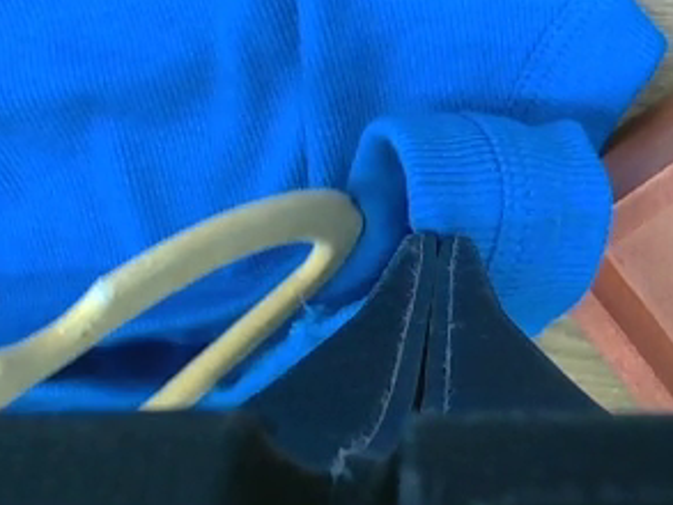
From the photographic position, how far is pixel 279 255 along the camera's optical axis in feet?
0.646

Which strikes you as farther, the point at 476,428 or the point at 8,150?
the point at 8,150

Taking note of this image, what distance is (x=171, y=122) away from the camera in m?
0.228

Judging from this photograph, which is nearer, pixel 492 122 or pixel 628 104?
pixel 492 122

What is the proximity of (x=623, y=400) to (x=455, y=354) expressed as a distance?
15.6 cm

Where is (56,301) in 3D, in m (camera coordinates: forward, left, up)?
(0.247, 0.071, -0.012)

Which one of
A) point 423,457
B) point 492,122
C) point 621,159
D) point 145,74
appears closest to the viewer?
point 423,457

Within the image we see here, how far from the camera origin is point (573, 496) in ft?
0.107

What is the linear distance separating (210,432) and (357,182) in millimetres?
141

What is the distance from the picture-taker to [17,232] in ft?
0.803

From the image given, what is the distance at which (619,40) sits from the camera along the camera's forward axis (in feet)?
0.612

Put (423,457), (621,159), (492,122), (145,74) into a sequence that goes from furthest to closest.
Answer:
1. (145,74)
2. (621,159)
3. (492,122)
4. (423,457)

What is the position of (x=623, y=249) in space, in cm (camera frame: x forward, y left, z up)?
(21.7, -7.1, 0.0)

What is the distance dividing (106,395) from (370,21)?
0.106m

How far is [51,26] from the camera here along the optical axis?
8.74 inches

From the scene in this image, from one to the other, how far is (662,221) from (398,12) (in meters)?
0.082

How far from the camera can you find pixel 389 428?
7.7 cm

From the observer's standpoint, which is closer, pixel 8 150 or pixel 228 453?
pixel 228 453

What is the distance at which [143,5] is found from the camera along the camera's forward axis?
0.712 ft

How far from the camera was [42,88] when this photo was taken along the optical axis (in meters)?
0.226

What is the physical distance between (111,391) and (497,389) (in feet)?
0.505

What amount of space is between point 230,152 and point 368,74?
1.70 inches

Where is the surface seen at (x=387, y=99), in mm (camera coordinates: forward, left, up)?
(205, -12, 35)
